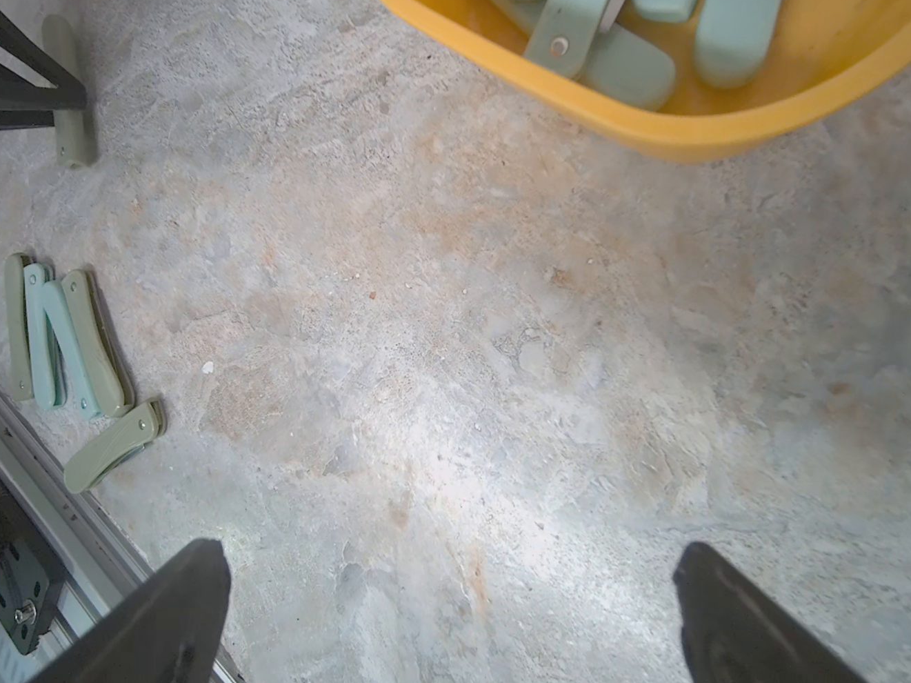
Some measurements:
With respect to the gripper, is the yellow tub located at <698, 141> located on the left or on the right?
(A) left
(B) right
B
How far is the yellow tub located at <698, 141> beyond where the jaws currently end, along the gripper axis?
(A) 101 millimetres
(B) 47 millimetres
B
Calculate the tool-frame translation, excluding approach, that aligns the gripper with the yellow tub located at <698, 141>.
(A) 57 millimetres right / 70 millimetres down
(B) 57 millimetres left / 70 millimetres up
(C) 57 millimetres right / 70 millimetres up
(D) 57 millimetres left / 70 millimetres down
C
